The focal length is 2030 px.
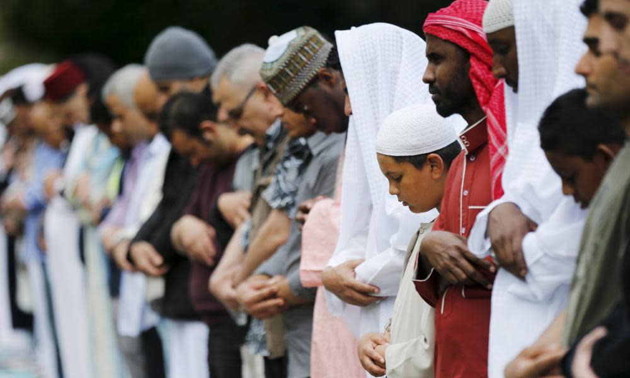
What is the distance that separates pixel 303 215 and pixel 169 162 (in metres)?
3.62

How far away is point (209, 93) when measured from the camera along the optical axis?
1106cm

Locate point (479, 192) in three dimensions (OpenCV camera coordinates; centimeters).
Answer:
(48, 1, 585)

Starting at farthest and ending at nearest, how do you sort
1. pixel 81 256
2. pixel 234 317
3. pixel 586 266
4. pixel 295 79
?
pixel 81 256 → pixel 234 317 → pixel 295 79 → pixel 586 266

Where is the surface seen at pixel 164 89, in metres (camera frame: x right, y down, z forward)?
(-0.90, -0.59, 12.07)

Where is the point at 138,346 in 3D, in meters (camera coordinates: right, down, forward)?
(-1.07, 0.96, 12.35)

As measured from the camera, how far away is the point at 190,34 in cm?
1242

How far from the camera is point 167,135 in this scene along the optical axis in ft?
35.4

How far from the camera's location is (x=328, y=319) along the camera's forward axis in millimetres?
7754

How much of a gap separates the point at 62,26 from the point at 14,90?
7.40 meters

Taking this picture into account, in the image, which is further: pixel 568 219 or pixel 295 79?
pixel 295 79

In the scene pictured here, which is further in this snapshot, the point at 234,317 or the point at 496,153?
the point at 234,317

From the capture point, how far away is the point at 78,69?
16.0 m

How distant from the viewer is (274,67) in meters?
8.34

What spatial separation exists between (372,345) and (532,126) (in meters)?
1.61

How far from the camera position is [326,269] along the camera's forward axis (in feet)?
24.0

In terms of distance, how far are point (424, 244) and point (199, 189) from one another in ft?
16.9

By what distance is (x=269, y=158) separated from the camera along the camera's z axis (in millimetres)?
9219

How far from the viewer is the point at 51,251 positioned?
15.3 metres

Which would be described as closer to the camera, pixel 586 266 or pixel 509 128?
pixel 586 266

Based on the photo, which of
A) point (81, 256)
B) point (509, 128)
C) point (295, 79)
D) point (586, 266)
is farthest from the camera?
point (81, 256)

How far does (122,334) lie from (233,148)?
241 cm

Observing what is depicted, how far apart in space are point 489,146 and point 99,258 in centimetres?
860
